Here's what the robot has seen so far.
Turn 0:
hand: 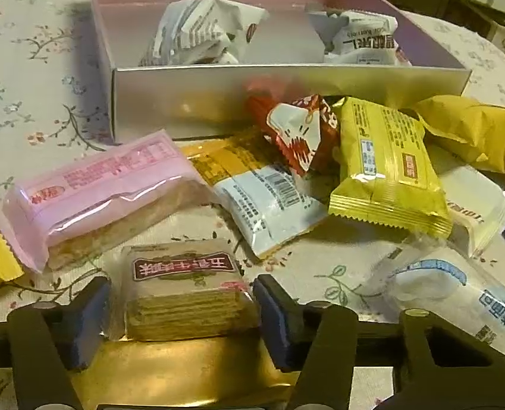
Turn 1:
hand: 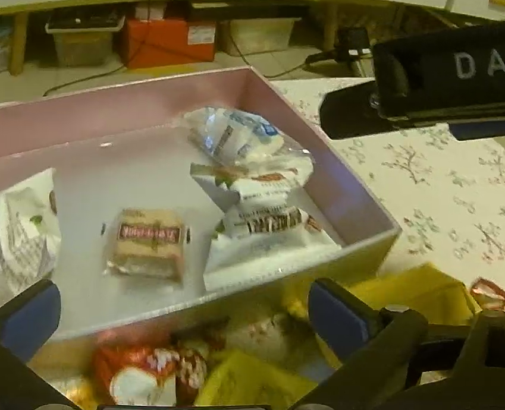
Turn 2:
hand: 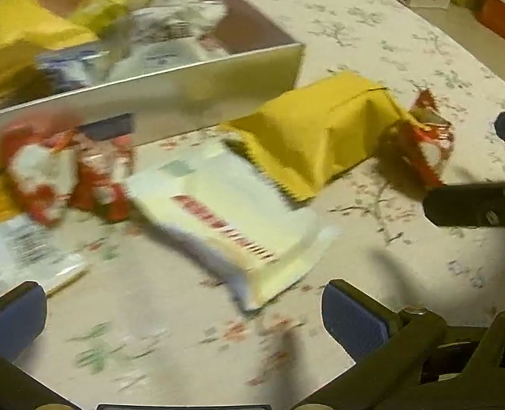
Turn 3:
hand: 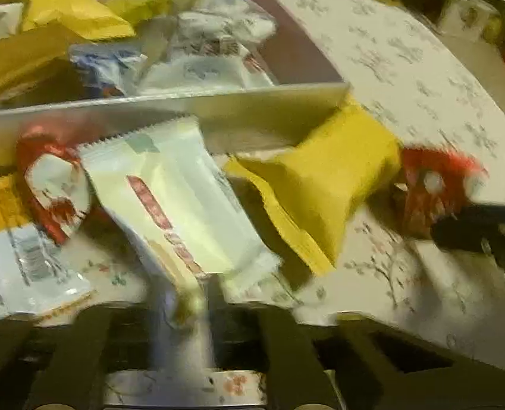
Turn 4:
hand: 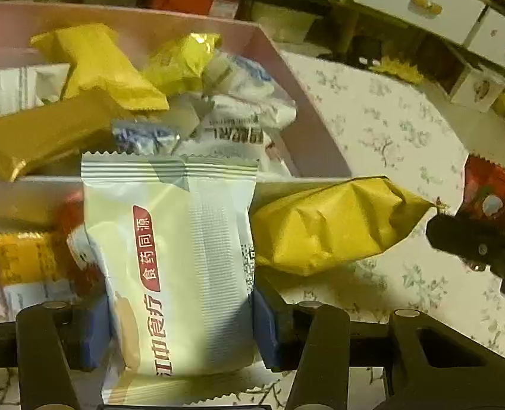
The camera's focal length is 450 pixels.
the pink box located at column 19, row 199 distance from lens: 0.20 m
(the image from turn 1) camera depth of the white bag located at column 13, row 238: 0.20 m
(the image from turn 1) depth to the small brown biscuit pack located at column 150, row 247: 0.24 m
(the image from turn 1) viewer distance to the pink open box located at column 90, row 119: 0.33 m
